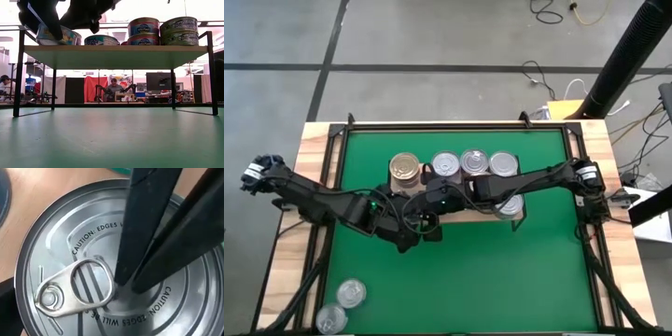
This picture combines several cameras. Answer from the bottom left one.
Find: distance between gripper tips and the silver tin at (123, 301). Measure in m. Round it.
0.03 m
